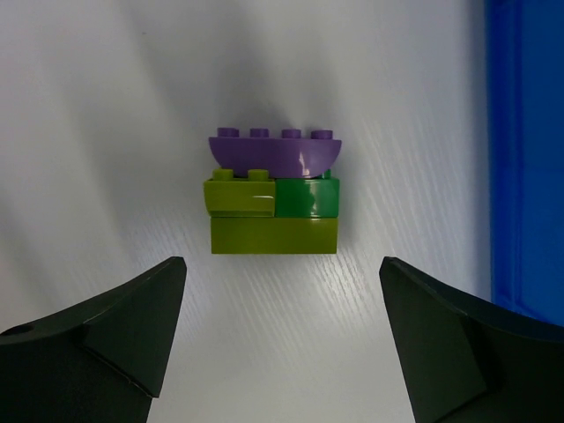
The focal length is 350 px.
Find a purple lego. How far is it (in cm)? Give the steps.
Location: (291, 156)
Edge pixels: (212, 151), (337, 154)
Span in the image = √((337 − 212)² + (154 − 151)²) = 125 px
Physical span ≈ 6.0 cm
Depth = focal length × physical span / span in the image = 350 × 6.0 / 125 = 16.8 cm
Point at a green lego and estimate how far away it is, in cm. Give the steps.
Location: (235, 235)
Edge pixels: (211, 235), (337, 235)
Span in the image = 337 − 211 = 126 px
Physical span ≈ 6.3 cm
Depth = focal length × physical span / span in the image = 350 × 6.3 / 126 = 17.5 cm
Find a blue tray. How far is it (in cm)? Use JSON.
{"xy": [525, 28], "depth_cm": 16.2}
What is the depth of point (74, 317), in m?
0.084
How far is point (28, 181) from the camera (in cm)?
19.0
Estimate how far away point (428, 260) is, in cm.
21.3
